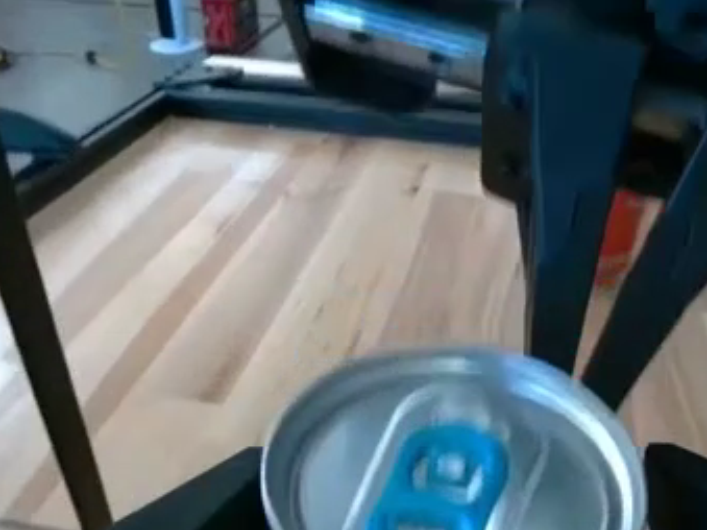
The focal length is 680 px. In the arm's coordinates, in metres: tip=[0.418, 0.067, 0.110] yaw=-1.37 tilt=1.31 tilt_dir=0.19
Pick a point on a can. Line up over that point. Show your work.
Can: at (451, 483)
Spot straight below the gripper: (465, 478)
Gap right in the image ≈ -0.004 m
Gap up in the image ≈ -0.011 m
Image right, in the arm's axes = (cos(yaw), sin(yaw)) = (cos(-1.37), sin(-1.37)) = (0.199, -0.980)
Image up, in the arm's axes = (-sin(yaw), cos(yaw)) = (0.980, 0.199)
Move = gap right × image right + gap up × image up = -0.004 × (0.199, -0.980) + (-0.011) × (0.980, 0.199) = (-0.012, 0.002) m
Goal = tip + move = (0.418, 0.067) + (-0.012, 0.002) = (0.406, 0.069) m
Distance to move = √((-0.012)² + 0.002²) = 0.012 m
Already lined up (within 0.02 m)? 0.012 < 0.02, so yes
